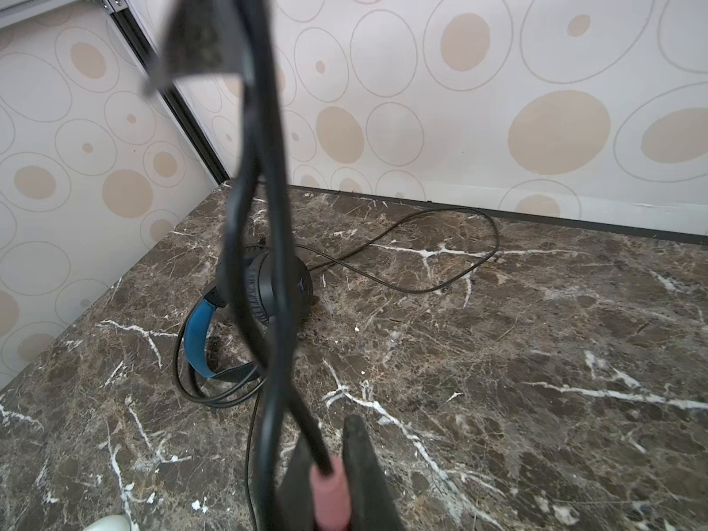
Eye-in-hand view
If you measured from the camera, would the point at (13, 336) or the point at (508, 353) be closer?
That would be the point at (508, 353).
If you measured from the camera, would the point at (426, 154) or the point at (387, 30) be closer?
That would be the point at (387, 30).
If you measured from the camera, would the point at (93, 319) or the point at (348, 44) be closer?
That would be the point at (348, 44).
